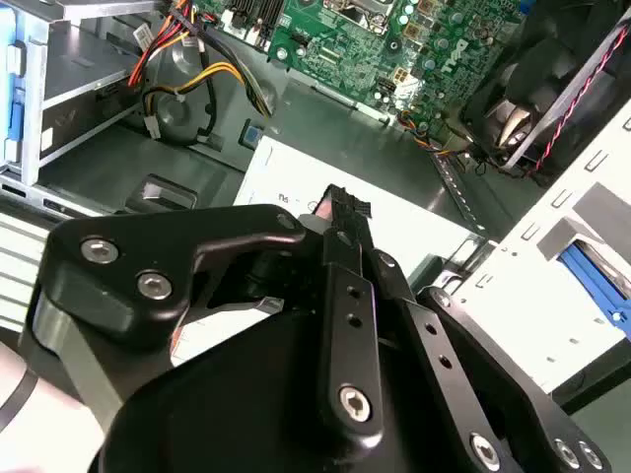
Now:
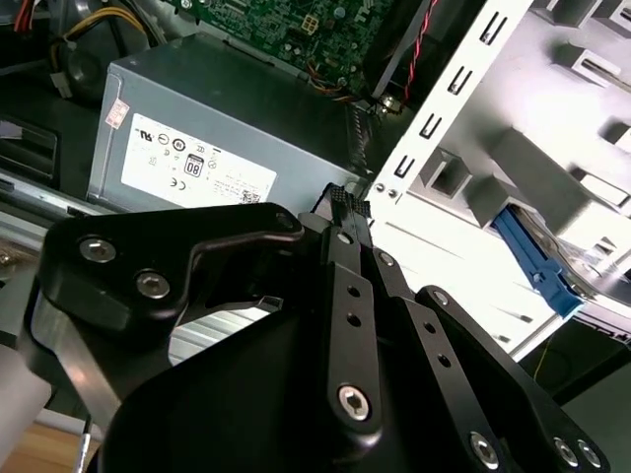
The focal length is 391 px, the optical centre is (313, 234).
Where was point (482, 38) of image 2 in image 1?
[624, 126]
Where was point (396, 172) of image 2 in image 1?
[523, 236]
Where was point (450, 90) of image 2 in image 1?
[586, 168]
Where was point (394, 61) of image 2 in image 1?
[530, 138]
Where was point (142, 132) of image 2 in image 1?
[280, 195]
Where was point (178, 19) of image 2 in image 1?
[270, 66]
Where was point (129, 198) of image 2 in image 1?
hidden
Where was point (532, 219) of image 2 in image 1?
[602, 256]
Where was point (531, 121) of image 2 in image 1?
hidden
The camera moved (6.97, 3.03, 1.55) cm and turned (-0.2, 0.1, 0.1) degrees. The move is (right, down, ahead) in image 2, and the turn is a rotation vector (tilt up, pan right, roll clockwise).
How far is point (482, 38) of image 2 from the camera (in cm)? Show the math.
In image 1: (624, 126)
Lens distortion: small
Corrected for the turn = (624, 126) rotated by (0.2, -0.1, -0.1) degrees = (623, 124)
Shift in x = 623 − 482 = 141 px
Pixels from centre = 623 − 313 = 310 px
Depth = (focal length × move right − pixels from centre × move ahead) ÷ shift = (391 × 6.97 − 310 × 1.55) ÷ 141 = (2725.27 − 480.5) ÷ 141 = 2244.77 ÷ 141 = 15.9 cm
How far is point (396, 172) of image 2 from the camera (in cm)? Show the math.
In image 1: (523, 236)
Lens distortion: small
Corrected for the turn = (523, 236) rotated by (0.2, -0.1, -0.1) degrees = (522, 234)
Shift in x = 522 − 396 = 126 px
Pixels from centre = 522 − 313 = 209 px
Depth = (focal length × move right − pixels from centre × move ahead) ÷ shift = (391 × 6.97 − 209 × 1.55) ÷ 126 = (2725.27 − 323.95) ÷ 126 = 2401.32 ÷ 126 = 19.1 cm
